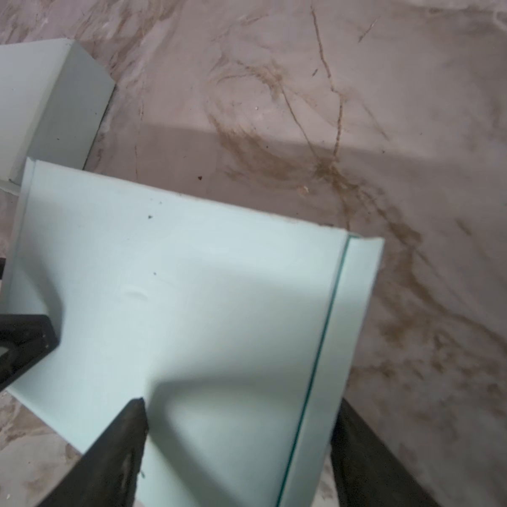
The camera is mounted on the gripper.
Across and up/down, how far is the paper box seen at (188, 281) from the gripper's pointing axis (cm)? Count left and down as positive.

[+1.5, -3.7]

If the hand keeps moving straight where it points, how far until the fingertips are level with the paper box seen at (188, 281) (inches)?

0.7

